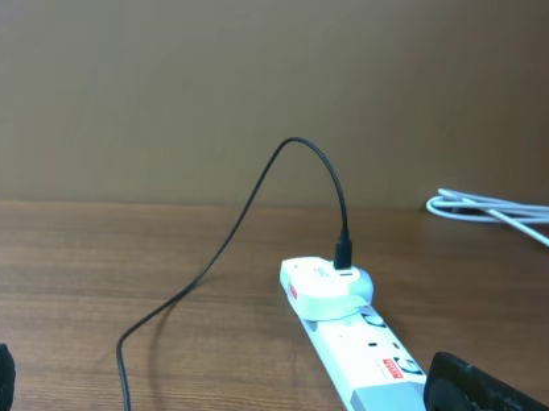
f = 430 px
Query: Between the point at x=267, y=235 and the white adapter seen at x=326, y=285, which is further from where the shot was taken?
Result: the point at x=267, y=235
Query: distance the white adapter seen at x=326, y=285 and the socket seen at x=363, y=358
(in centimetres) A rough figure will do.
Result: 6 cm
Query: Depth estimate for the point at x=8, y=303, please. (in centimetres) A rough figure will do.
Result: 38 cm
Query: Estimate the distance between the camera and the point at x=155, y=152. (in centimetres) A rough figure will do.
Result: 60 cm
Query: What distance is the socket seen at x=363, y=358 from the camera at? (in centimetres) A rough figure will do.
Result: 33 cm
